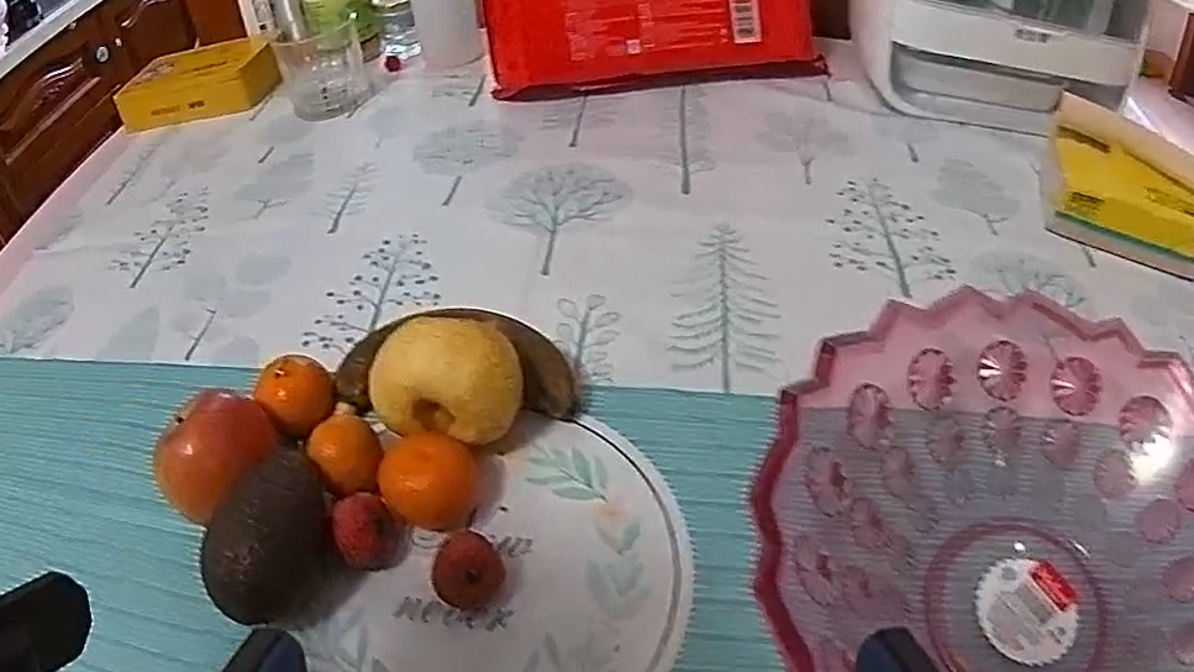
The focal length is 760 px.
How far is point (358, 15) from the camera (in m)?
0.661
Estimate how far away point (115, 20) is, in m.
1.350
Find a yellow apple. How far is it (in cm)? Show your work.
Location: (443, 374)
Endpoints: (372, 368), (522, 390)
Size in the image = sqrt((522 - 372)**2 + (390 - 368)**2) = 152 px
Real size ~ 7.2 cm
Depth = focal length * real size / size in the image = 760 * 7.2 / 152 = 36.0 cm
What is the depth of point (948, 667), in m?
0.280
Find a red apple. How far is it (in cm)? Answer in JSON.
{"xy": [217, 436], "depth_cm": 32.8}
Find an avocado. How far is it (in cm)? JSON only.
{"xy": [266, 542], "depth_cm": 29.4}
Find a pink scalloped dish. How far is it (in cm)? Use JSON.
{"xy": [1006, 481], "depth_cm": 32.4}
